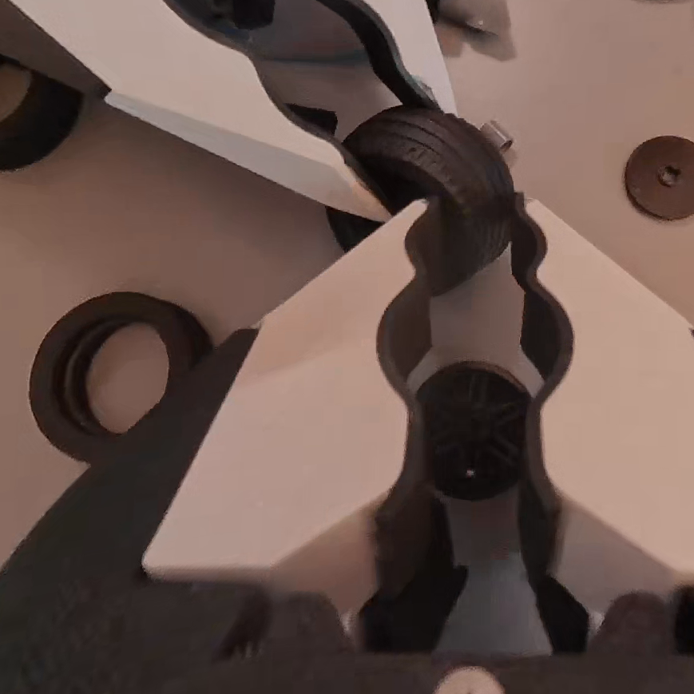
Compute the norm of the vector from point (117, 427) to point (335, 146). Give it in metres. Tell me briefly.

About 0.100 metres apart.

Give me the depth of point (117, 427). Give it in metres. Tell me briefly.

That's 0.192 metres.

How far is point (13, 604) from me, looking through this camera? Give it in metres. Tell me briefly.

It's roughly 0.071 metres from the lens.

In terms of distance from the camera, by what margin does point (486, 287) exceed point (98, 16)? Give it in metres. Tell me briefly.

0.051 metres more distance.

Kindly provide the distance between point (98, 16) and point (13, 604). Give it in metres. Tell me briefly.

0.095 metres or so.

